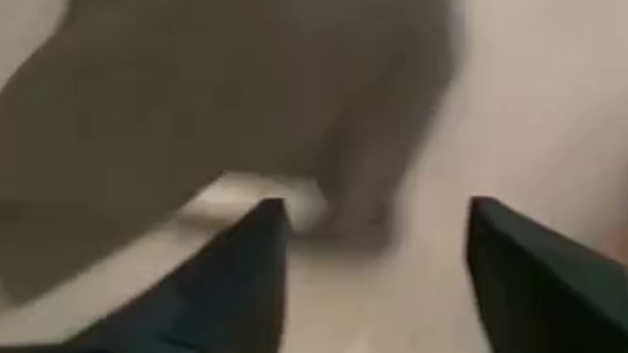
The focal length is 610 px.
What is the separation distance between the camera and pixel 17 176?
0.29 metres

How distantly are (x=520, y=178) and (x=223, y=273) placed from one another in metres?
0.22

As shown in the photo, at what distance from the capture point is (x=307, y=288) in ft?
0.91

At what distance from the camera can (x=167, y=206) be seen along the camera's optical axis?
28.8 cm

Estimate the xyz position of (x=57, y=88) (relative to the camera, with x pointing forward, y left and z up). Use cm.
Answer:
(27.6, 11.8, 4.0)

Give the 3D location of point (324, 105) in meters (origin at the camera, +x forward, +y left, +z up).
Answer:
(0.278, -0.005, 0.033)

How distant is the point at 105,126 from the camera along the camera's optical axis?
28.5 cm

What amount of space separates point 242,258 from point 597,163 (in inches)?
8.98

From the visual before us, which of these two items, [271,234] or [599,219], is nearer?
[271,234]

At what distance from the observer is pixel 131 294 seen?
0.29 meters

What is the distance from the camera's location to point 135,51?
0.26 metres

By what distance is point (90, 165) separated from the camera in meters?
0.29

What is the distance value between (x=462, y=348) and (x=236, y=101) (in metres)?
0.15

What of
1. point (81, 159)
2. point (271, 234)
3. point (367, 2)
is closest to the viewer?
point (271, 234)

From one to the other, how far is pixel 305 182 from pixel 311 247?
2.9 centimetres

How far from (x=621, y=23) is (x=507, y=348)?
230 mm

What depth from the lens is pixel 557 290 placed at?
74 mm

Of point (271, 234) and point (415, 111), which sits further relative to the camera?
point (415, 111)

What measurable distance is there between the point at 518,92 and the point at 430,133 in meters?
0.04

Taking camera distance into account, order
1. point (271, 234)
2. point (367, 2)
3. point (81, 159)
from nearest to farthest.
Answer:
point (271, 234) < point (367, 2) < point (81, 159)

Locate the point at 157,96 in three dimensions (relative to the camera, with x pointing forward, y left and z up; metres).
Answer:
(0.276, 0.071, 0.037)

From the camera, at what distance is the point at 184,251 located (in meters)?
0.29
